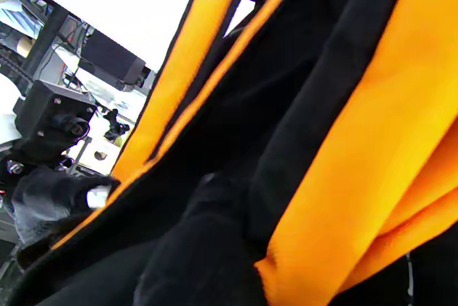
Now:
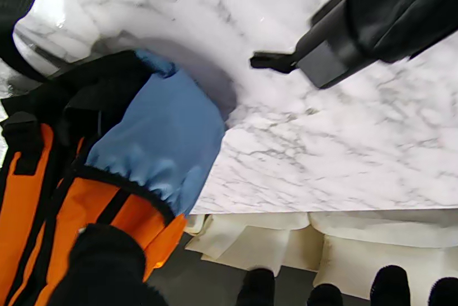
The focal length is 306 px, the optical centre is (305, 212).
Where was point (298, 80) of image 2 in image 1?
out of view
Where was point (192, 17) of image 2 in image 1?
out of view
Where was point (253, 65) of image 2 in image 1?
out of view
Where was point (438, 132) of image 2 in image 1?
out of view
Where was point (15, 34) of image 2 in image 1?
out of view
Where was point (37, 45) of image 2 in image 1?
out of view
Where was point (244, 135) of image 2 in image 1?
out of view
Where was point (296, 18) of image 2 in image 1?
out of view
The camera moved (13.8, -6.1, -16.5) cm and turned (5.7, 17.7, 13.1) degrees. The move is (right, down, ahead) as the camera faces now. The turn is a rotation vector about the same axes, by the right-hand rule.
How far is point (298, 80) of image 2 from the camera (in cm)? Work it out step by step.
Same point in image 1: out of view, so can't triangulate
Depth ≈ 24.9 cm
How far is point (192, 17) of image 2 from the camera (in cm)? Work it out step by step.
Same point in image 1: out of view, so can't triangulate
Depth ≈ 20.8 cm
